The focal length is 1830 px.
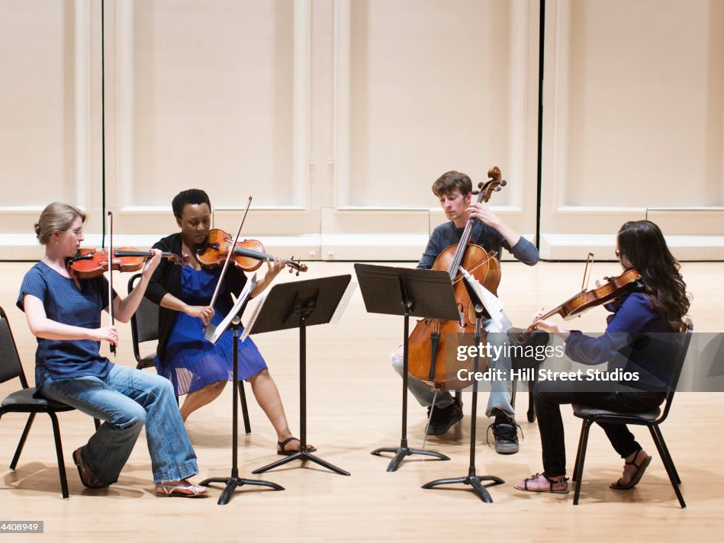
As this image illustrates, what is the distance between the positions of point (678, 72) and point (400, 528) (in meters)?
14.2

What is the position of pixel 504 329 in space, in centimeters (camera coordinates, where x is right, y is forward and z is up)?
(59, 753, -24)

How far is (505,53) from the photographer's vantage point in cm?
1945

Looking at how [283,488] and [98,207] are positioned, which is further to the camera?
[98,207]

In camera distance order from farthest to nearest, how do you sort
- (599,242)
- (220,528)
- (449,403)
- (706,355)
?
(599,242) > (706,355) > (449,403) > (220,528)

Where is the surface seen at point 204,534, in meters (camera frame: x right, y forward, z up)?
(-0.50, 5.87, -0.84)

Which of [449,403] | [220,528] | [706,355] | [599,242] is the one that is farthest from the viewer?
[599,242]

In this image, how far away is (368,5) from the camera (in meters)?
19.2

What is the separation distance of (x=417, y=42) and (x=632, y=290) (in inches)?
520

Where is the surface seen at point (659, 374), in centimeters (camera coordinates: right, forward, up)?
(105, 646, -36)

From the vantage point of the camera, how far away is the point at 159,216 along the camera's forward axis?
19.2 meters

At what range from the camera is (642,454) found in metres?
6.77

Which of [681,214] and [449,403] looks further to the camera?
[681,214]

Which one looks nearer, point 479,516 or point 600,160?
point 479,516

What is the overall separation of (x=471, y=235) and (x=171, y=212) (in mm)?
11197

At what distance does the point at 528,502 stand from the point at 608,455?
45.7 inches

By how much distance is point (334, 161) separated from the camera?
1928 centimetres

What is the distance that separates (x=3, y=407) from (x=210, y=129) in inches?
509

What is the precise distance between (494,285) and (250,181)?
471 inches

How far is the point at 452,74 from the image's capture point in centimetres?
1942

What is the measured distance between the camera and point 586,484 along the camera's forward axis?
6.88 metres

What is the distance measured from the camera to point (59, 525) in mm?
5977

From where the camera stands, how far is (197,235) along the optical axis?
7.79 metres
